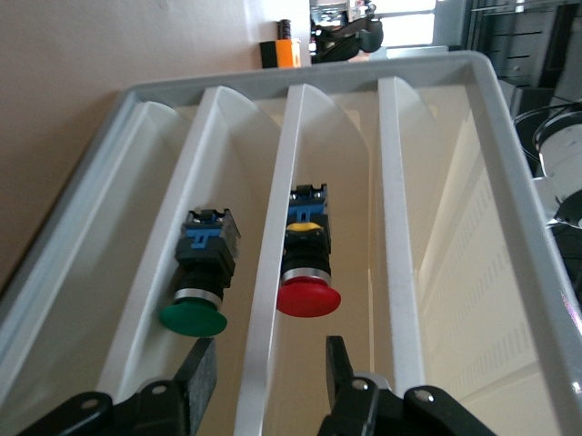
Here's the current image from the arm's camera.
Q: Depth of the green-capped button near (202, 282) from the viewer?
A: Approximately 20.8 centimetres.
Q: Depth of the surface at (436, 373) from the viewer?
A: Approximately 35.9 centimetres.
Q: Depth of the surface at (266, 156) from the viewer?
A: Approximately 29.6 centimetres.
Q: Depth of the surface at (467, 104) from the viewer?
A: Approximately 25.3 centimetres.
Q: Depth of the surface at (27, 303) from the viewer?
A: Approximately 20.5 centimetres.
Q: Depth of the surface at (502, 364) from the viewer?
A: Approximately 20.1 centimetres.
